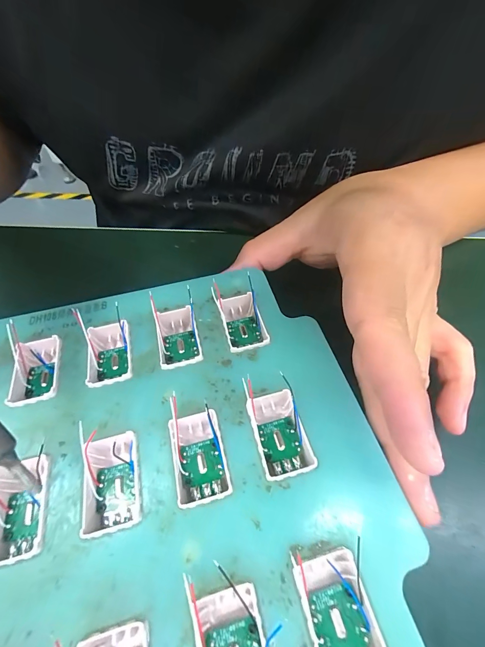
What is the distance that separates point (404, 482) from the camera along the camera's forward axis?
106 millimetres

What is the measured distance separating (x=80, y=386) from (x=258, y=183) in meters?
0.16

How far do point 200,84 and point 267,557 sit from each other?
0.23 metres

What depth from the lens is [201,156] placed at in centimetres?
20.2

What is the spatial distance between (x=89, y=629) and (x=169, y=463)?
1.87 inches

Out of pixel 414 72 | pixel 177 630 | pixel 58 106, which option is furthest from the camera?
pixel 58 106

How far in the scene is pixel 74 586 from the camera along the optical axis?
9.2cm

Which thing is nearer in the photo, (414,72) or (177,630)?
(177,630)

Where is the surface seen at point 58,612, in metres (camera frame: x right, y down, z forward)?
(-0.054, 0.086, 0.089)

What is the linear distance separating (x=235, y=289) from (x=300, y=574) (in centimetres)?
12.0

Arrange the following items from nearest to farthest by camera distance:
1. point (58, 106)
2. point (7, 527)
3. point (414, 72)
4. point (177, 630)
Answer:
1. point (177, 630)
2. point (7, 527)
3. point (414, 72)
4. point (58, 106)

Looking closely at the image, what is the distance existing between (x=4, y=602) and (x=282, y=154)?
22.7cm

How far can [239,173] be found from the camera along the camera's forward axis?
0.19 metres

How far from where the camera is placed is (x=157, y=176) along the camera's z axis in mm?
217

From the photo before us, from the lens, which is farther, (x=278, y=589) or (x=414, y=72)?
(x=414, y=72)

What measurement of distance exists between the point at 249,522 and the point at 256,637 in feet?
0.10

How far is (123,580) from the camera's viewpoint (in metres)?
0.09

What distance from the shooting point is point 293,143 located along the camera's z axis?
0.17 m

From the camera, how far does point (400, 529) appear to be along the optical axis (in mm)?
99

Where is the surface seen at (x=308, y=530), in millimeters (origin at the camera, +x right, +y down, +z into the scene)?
(22, 68, 99)

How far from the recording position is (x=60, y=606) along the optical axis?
9.0 centimetres

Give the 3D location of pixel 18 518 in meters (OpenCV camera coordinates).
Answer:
(-0.081, 0.071, 0.109)

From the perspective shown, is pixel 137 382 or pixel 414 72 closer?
pixel 137 382
